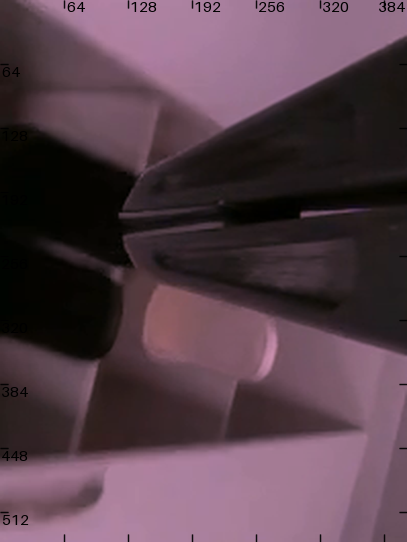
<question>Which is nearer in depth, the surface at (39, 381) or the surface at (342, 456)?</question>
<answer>The surface at (39, 381).</answer>
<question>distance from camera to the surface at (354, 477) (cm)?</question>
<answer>84.4 centimeters.</answer>
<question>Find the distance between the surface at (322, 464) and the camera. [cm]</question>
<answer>76.5 centimeters.</answer>
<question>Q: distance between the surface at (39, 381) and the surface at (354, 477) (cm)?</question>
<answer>48.4 centimeters.</answer>
